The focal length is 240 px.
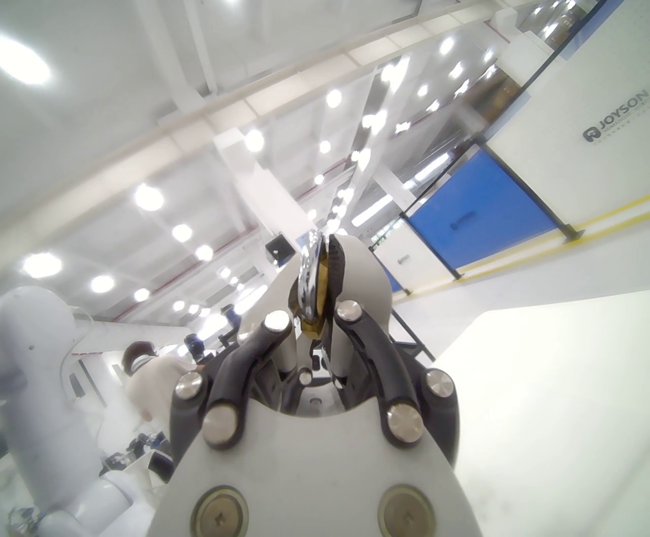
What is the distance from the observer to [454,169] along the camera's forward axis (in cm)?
229.0

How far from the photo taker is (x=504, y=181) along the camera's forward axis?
2003 millimetres

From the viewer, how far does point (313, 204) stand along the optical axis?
5285 mm

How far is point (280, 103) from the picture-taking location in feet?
8.398

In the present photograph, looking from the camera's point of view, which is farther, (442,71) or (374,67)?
(442,71)

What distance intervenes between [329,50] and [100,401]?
5.925 m

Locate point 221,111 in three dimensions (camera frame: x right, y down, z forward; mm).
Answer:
(-1072, -1520, 2465)

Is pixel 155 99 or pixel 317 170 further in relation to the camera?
pixel 317 170

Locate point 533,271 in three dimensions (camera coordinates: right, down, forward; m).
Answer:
(1.702, 0.112, 1.926)

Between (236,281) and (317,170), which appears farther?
(236,281)

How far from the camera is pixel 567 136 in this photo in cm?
150.0

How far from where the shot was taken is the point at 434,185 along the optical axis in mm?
2552

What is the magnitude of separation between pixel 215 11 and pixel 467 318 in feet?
11.516

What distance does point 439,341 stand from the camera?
2.233 metres

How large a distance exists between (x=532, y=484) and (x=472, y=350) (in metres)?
0.337

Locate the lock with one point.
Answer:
[309,287]

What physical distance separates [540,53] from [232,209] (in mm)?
5253

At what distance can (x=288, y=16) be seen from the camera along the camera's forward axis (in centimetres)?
234.9
